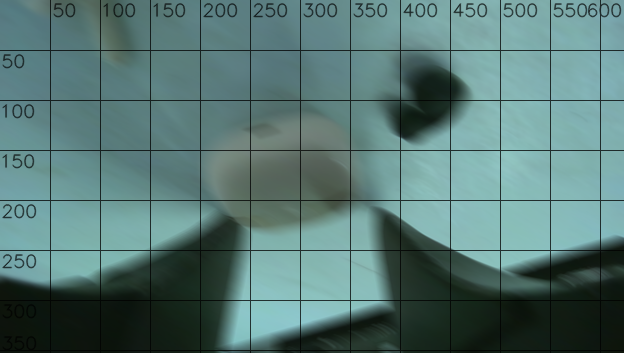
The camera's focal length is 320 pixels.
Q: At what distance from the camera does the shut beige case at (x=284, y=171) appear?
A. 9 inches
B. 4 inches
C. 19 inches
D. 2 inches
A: B.
